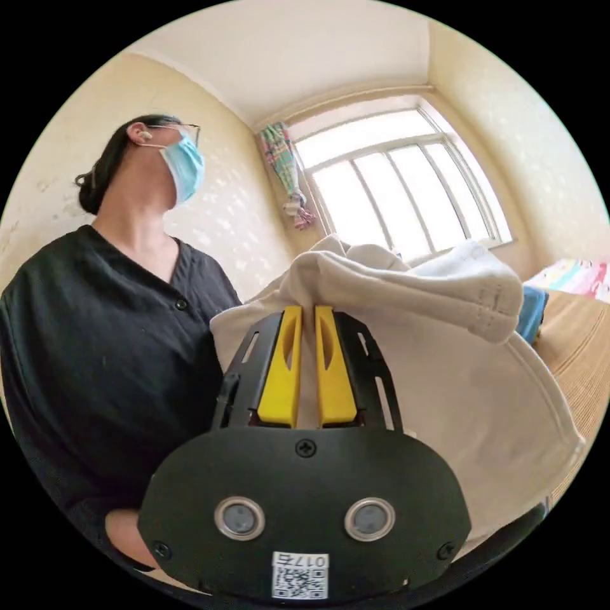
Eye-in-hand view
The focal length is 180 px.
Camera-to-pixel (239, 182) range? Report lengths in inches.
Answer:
approximately 45.5 inches
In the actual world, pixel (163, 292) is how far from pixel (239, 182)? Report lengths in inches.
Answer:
approximately 56.3 inches
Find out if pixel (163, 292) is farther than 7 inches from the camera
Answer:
yep
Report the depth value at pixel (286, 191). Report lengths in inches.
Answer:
approximately 67.1 inches
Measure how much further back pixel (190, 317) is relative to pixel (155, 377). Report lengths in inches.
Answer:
approximately 3.3 inches
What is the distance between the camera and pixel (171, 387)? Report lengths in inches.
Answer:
approximately 6.3 inches
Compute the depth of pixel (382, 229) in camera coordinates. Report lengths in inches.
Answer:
approximately 70.0 inches
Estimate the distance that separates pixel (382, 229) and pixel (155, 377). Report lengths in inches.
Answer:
approximately 86.4 inches
